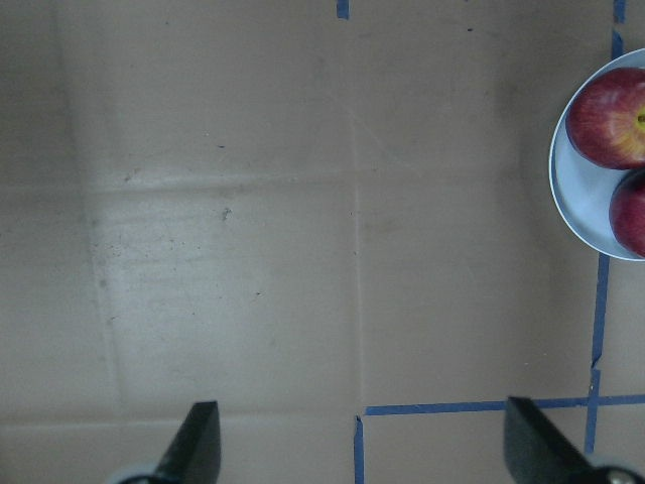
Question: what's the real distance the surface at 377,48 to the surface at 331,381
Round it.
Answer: Approximately 12 in

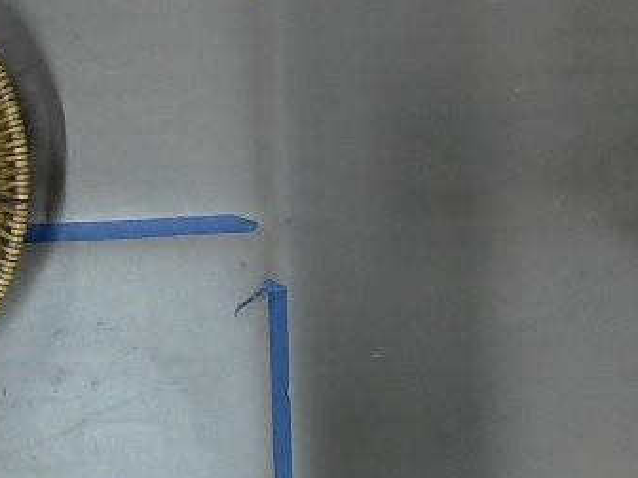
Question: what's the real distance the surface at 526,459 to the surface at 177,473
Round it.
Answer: Approximately 7 in

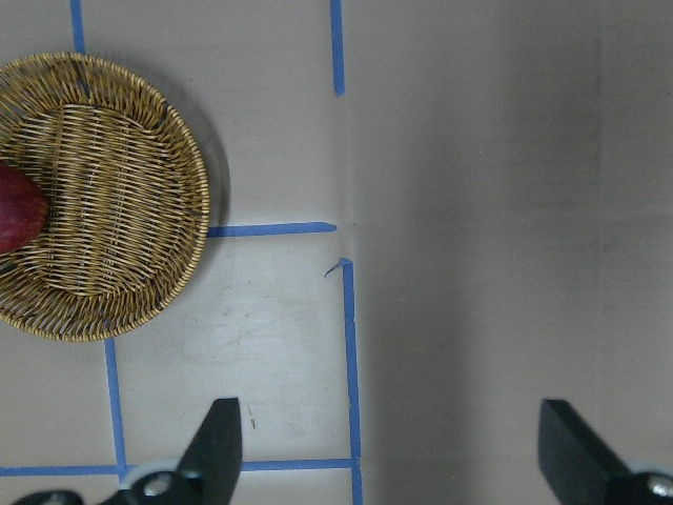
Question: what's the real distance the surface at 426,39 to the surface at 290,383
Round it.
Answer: Approximately 14 in

